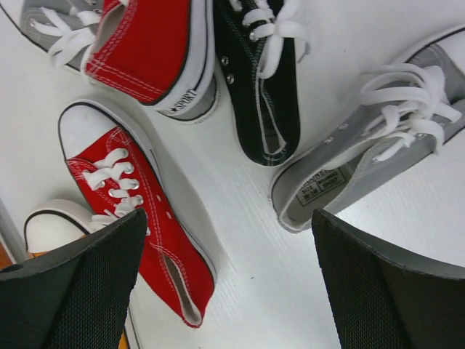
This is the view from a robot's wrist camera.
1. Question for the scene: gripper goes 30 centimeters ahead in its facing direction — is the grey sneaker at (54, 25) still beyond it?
no
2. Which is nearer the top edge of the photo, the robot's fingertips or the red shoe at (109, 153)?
the red shoe at (109, 153)
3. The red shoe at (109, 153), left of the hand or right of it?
left
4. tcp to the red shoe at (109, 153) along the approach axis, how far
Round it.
11 centimeters
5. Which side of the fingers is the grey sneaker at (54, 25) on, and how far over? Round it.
left by 16 centimeters
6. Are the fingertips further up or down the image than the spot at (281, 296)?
up
